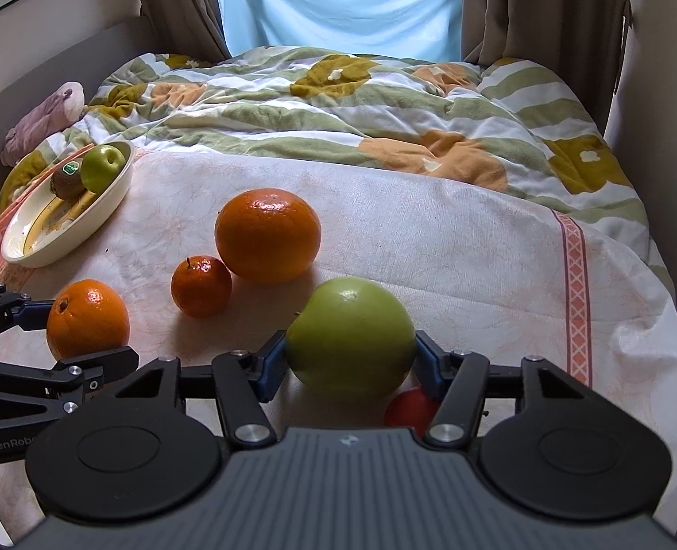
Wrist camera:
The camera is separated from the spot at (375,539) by three centimetres.
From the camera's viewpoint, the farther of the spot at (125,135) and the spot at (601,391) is the spot at (125,135).
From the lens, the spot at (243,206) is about eighteen centimetres away.
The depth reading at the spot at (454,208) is twenty-three centimetres.
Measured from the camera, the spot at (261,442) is six centimetres away.
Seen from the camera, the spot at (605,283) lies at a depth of sixteen centimetres.
